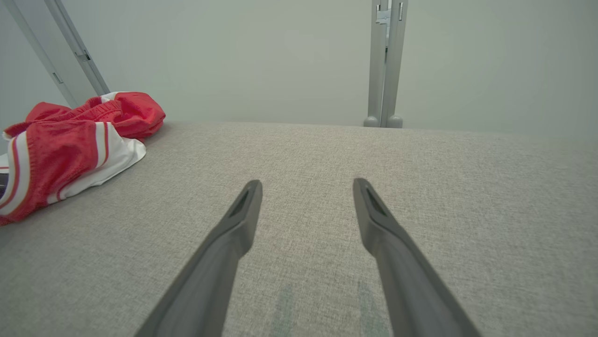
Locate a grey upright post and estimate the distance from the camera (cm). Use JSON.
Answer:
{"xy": [392, 70], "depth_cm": 55.9}

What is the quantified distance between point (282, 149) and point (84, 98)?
0.877 m

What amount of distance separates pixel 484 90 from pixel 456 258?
55.6cm

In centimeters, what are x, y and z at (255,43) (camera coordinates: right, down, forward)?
(-11.2, -32.7, 59.9)

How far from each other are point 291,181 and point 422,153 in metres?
0.148

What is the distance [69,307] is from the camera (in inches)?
5.98

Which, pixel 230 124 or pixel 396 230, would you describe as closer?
pixel 396 230

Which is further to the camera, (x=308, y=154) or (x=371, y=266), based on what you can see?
(x=308, y=154)

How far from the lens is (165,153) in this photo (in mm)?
321

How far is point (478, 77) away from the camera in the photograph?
0.512m

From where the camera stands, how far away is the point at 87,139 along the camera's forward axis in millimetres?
242

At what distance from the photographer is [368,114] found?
636mm

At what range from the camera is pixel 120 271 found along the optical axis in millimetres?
171

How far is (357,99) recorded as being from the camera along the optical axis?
0.620m

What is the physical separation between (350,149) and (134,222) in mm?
236

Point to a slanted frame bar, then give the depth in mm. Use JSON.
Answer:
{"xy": [76, 50], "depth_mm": 722}

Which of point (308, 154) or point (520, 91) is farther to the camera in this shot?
point (520, 91)

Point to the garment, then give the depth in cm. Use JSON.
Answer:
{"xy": [61, 145], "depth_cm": 22.5}

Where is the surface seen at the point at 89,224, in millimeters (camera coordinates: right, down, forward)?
(-204, 56, 218)

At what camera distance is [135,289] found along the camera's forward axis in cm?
15.8
